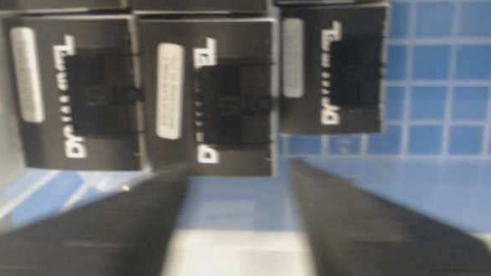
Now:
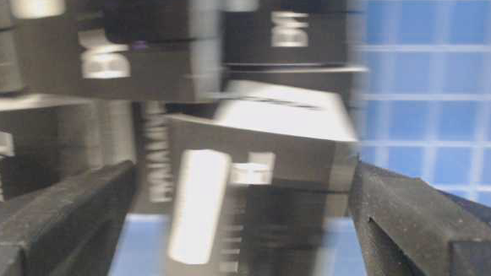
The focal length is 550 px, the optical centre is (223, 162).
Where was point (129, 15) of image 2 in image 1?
out of view
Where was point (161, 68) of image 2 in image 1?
out of view
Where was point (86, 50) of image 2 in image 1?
out of view
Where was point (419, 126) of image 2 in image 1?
[443, 68]
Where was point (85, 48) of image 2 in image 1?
out of view
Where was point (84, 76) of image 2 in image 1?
out of view
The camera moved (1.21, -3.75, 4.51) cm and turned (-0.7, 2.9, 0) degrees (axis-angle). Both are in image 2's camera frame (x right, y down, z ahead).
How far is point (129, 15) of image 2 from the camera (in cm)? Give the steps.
Match in image 1: out of view, so can't triangulate
Depth ≈ 13.6 cm
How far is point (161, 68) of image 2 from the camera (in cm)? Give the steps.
Match in image 1: out of view, so can't triangulate
Depth ≈ 14.0 cm
